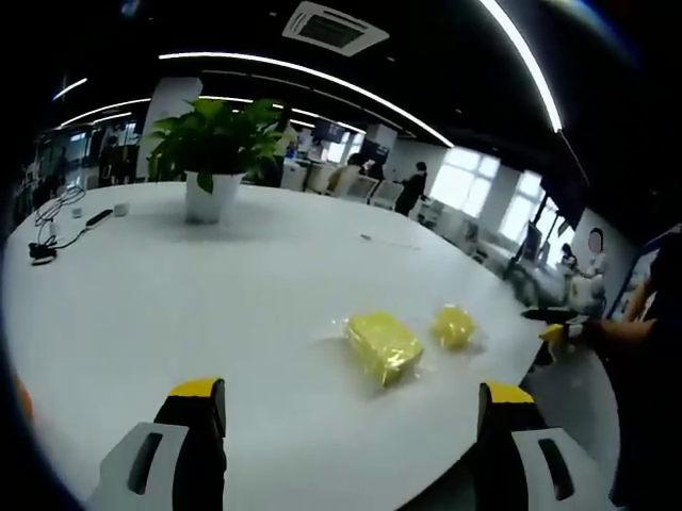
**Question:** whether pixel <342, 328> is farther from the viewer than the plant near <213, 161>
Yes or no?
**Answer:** No

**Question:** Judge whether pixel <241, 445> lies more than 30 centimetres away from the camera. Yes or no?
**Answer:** No

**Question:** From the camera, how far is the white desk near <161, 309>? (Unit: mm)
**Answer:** 211 millimetres.

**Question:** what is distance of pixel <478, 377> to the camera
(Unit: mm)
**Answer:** The depth is 301 millimetres.

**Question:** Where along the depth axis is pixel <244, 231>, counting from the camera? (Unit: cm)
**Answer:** I'd estimate 47.3 centimetres.

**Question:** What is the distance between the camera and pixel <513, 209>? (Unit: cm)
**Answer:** 349.5 centimetres.

